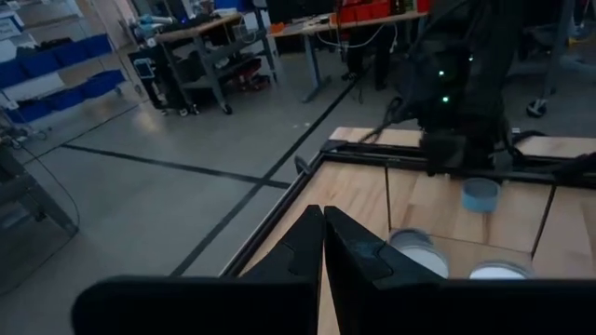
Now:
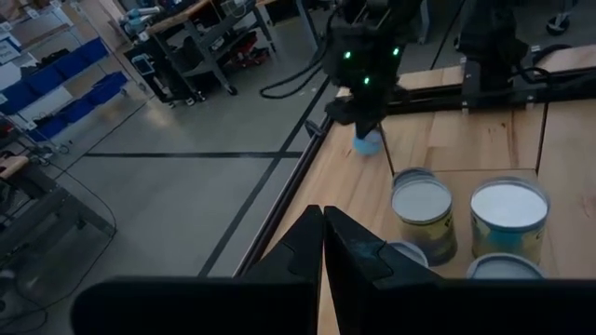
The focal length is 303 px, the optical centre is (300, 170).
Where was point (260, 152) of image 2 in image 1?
[243, 175]
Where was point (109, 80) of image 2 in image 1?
[106, 76]
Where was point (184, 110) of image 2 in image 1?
[176, 119]
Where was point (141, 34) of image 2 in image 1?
[148, 40]
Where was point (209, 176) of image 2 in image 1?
[188, 190]
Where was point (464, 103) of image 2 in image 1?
[448, 169]
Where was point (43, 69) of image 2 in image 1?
[41, 52]
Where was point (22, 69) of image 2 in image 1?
[19, 48]
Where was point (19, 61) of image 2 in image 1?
[17, 40]
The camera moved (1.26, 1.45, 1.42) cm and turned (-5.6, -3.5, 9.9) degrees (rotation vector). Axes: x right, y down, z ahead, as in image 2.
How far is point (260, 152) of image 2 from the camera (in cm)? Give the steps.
Match in image 1: (243, 175)
Lens distortion: small
Without the rotation = (243, 175) rotated by (5.6, 3.5, -9.9) degrees = (261, 154)
Parallax in y = 154 - 152 = 2 px, too small to triangulate
Depth ≈ 270.5 cm
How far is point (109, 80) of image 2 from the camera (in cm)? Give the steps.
Match in image 1: (106, 76)
Lens distortion: small
Without the rotation = (106, 76) rotated by (5.6, 3.5, -9.9) degrees = (110, 80)
Parallax in x = 110 - 109 = 1 px, too small to triangulate
Depth ≈ 517.7 cm
